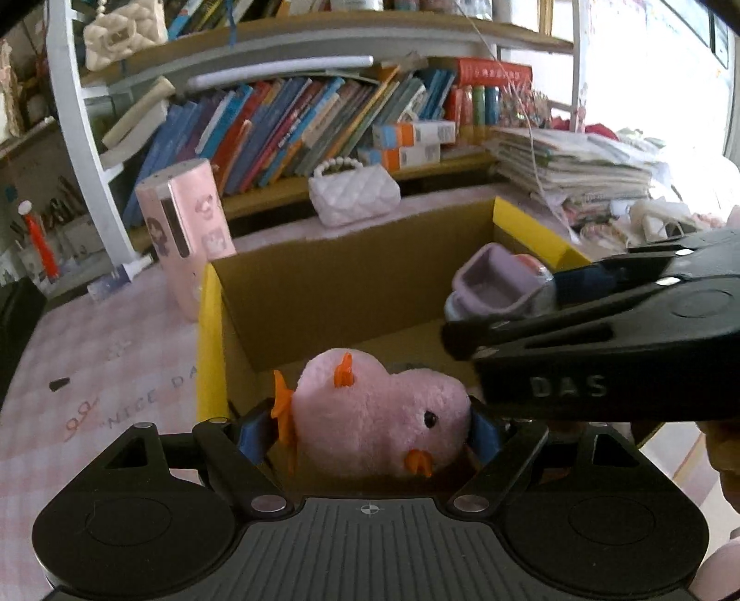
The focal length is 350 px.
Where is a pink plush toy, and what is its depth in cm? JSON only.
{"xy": [358, 420], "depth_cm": 11.0}
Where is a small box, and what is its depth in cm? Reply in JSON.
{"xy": [417, 132], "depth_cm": 52.6}
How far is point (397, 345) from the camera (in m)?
0.30
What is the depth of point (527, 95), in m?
0.56
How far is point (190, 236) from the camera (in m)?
0.28
